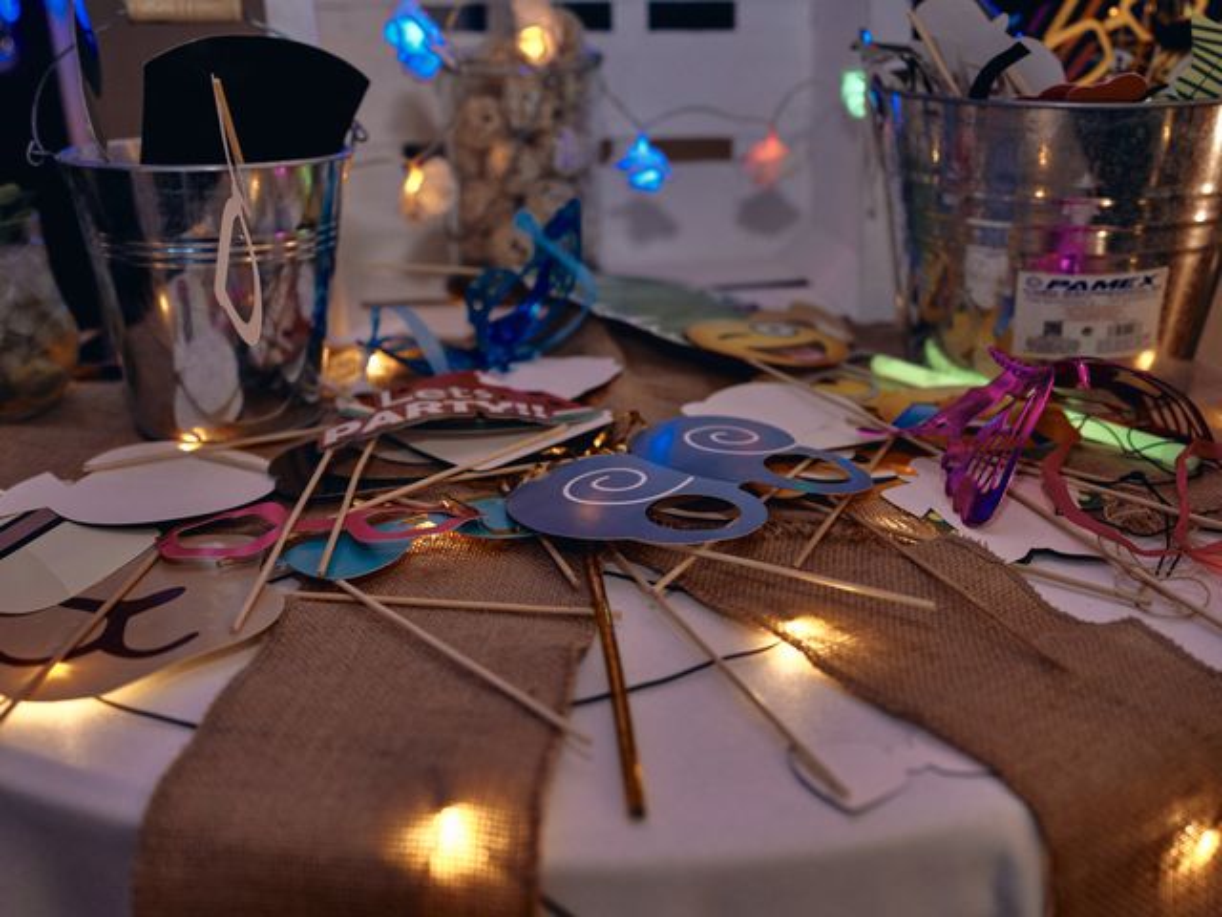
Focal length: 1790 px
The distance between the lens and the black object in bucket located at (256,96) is 111 centimeters.
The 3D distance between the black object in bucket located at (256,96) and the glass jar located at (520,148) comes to 36 centimeters.
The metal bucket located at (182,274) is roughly 21 centimeters across.
